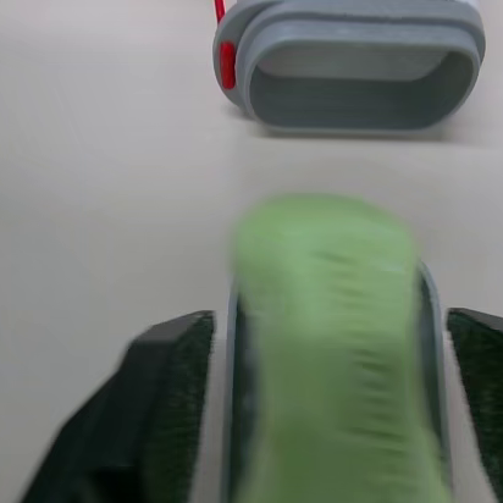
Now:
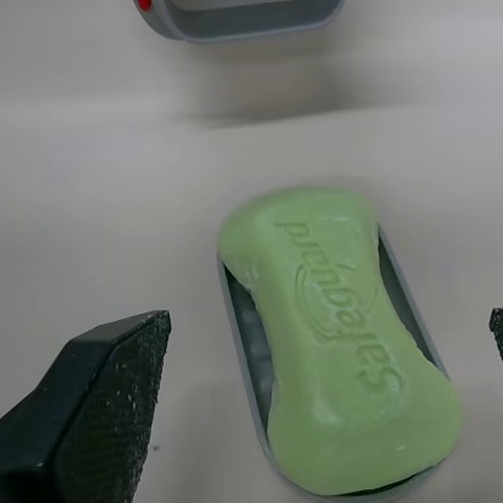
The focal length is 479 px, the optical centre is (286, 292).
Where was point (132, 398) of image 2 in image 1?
on the gripper
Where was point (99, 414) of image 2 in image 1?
on the gripper
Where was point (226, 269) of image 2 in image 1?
moved
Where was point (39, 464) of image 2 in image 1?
on the gripper
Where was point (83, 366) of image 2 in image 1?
on the gripper
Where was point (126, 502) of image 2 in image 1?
on the gripper
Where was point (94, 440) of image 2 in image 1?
on the gripper
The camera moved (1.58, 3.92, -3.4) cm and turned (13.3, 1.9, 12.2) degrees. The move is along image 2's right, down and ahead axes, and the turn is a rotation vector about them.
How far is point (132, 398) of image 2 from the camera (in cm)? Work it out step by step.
In image 1: it moves with the camera, so can't triangulate
Depth by eye ≈ 7.9 cm
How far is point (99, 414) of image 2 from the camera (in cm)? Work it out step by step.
In image 1: it moves with the camera, so can't triangulate
Depth by eye ≈ 6.6 cm
